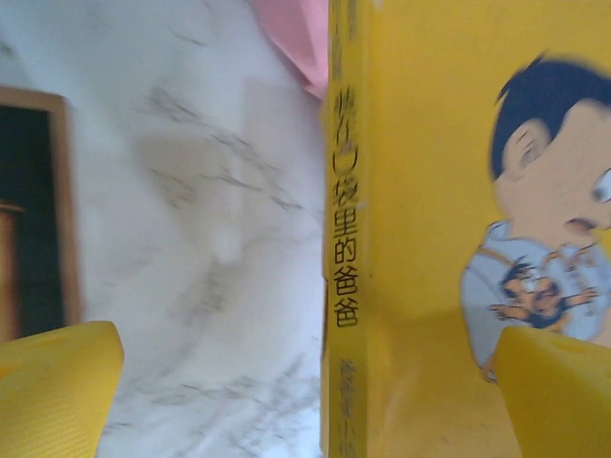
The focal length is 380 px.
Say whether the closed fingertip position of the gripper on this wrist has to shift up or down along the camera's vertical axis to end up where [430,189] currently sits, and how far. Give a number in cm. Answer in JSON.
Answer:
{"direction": "up", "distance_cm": 4.0}

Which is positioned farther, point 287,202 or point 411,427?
point 287,202

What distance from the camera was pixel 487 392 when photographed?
0.326ft

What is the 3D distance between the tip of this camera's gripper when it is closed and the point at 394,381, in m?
0.025

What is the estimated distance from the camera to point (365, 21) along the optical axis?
95 mm

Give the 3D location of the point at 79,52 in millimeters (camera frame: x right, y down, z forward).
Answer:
(-93, -72, 153)

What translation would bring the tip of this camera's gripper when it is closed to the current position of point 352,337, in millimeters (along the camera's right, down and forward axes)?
(11, -2, -2)

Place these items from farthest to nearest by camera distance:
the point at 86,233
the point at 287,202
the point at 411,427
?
the point at 287,202 > the point at 86,233 > the point at 411,427

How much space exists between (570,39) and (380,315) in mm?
89

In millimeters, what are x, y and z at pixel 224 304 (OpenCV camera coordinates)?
(-47, 46, 222)

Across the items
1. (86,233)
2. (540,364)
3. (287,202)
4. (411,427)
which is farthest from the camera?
(287,202)

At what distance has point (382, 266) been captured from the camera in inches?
3.74

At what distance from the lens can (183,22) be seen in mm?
188

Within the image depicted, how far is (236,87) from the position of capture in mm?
216

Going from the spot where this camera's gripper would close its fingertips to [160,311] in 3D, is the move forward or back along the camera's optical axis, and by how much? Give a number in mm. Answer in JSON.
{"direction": "forward", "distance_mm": 95}

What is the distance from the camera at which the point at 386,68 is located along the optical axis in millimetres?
96

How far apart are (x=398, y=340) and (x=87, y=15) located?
174 millimetres

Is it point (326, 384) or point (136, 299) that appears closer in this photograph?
point (326, 384)

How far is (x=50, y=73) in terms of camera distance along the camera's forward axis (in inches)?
5.74

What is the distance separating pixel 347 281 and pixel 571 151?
7.0 cm

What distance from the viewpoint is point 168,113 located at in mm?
185

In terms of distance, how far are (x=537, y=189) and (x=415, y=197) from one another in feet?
0.113

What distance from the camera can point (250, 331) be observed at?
23.8cm

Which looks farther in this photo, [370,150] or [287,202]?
[287,202]

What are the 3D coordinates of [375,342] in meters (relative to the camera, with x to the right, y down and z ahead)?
(0.018, 0.029, 0.094)
